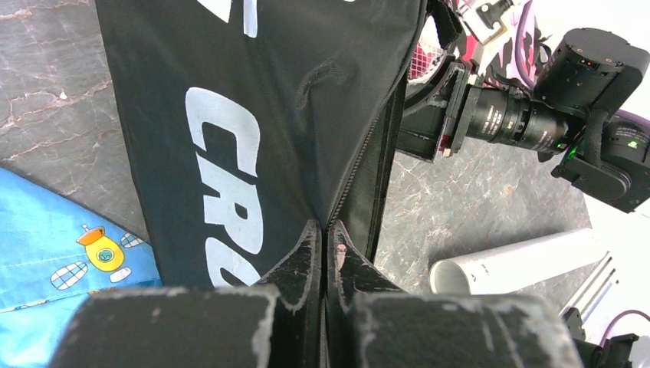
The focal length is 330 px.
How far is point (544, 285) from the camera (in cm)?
60.5
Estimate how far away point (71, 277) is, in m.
0.24
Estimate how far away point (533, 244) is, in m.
0.52
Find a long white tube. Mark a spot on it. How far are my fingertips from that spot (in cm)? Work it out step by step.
Where the fingertips would meet: pixel (325, 226), depth ≈ 14.9 cm
Long white tube: pixel (495, 271), depth ≈ 43.4 cm
Ahead = object depth − fingertip depth = 43.4 − 14.9 = 28.5 cm
Right of the fingertips ≈ 22.0 cm
Down from the fingertips ≈ 9.6 cm
Total distance = √(ahead² + right² + down²) = √(28.5² + 22.0² + 9.6²) = 37.3 cm
